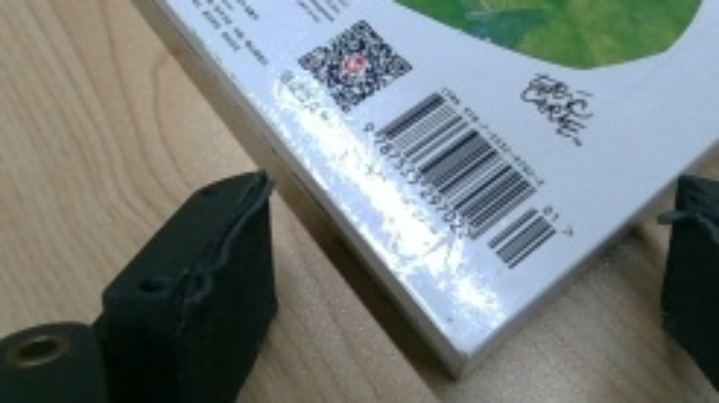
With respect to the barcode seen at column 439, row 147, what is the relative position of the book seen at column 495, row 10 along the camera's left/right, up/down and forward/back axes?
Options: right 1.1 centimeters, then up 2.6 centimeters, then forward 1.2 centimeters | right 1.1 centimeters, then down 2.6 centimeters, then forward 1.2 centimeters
right 1.1 centimeters, then up 2.6 centimeters, then forward 1.2 centimeters

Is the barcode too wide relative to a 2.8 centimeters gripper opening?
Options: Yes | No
No

